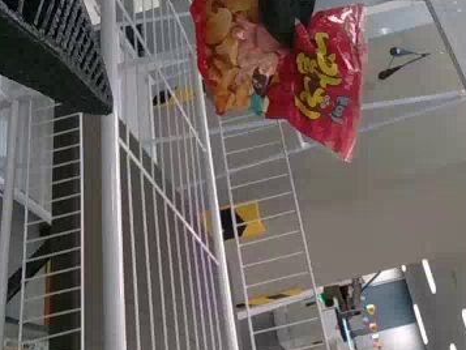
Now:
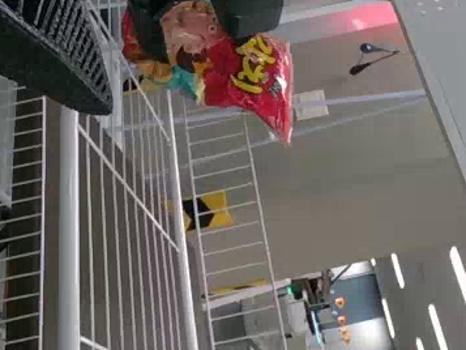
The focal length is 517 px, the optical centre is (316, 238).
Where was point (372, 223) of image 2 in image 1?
[405, 229]
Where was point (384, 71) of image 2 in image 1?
[414, 74]
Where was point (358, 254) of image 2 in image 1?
[391, 260]
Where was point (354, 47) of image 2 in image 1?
[385, 51]
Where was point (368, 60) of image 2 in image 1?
[398, 64]
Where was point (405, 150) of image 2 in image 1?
[437, 154]
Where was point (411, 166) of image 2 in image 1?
[445, 170]
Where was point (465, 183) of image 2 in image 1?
out of view
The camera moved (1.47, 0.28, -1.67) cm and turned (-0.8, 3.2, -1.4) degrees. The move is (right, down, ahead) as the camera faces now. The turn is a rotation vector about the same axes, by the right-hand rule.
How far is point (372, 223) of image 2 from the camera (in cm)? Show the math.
Match in image 1: (405, 229)
Lens distortion: small
With the camera's turn undone = (405, 229) rotated by (0.8, -3.2, 1.4) degrees = (376, 224)
Disparity in x = 376 - 372 = 4 px, too small to triangulate
Depth ~ 213.4 cm
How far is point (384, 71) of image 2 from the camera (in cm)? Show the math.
Match in image 1: (414, 74)
Lens distortion: small
With the camera's turn undone = (414, 74) rotated by (0.8, -3.2, 1.4) degrees = (389, 70)
Disparity in x = 389 - 384 = 5 px, too small to triangulate
Depth ~ 198.1 cm
